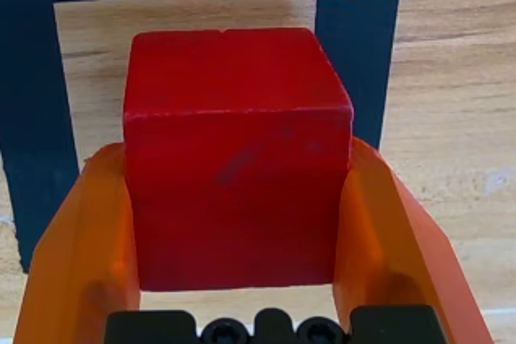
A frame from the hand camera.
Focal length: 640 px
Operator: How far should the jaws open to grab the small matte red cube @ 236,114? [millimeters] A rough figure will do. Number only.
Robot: 39
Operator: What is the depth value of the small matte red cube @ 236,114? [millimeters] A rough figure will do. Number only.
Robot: 108
